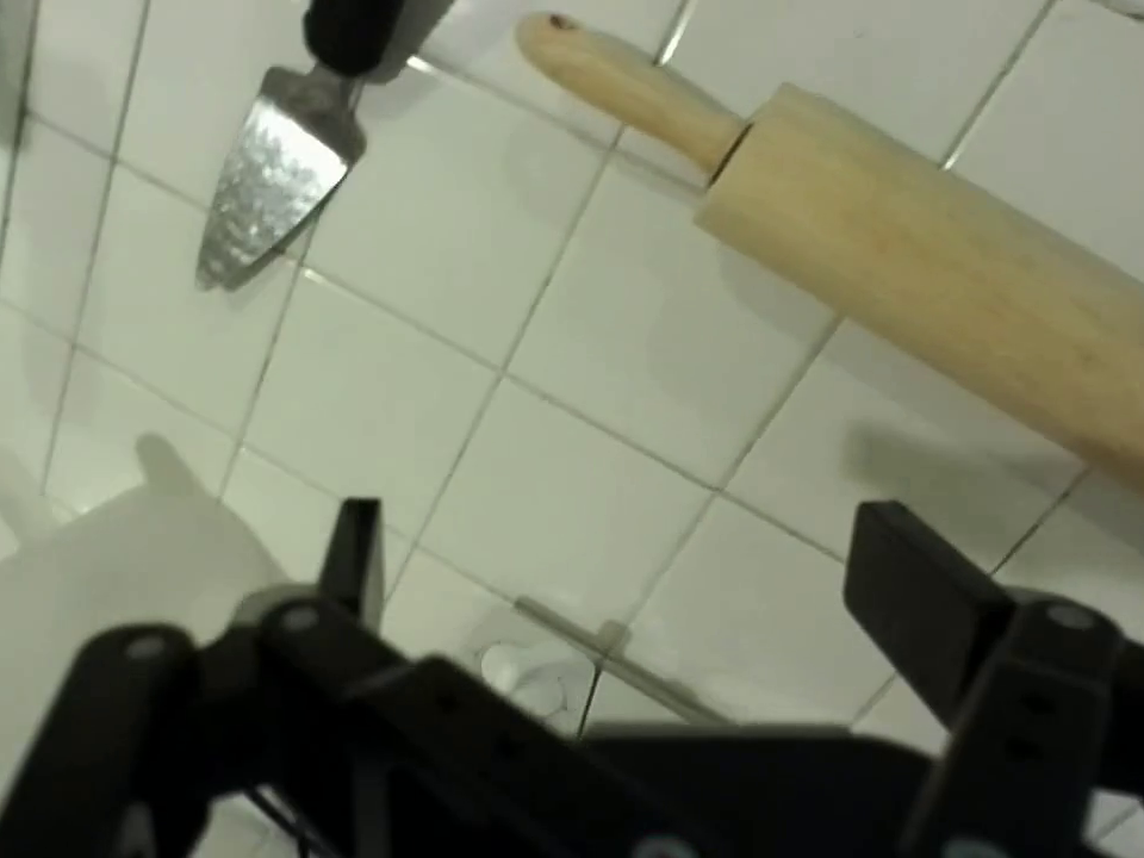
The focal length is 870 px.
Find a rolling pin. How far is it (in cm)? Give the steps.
Position in the image: (831, 204)
Edges: (845, 313), (934, 165)
Span in pixels = √((934 - 845)² + (313 - 165)²) = 173 px
Actual span ≈ 6.0 cm
Depth = focal length · actual span / span in pixels = 870 · 6.0 / 173 = 30.2 cm
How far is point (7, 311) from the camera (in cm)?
50.8
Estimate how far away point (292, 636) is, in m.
0.111
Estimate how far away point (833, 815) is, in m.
0.085
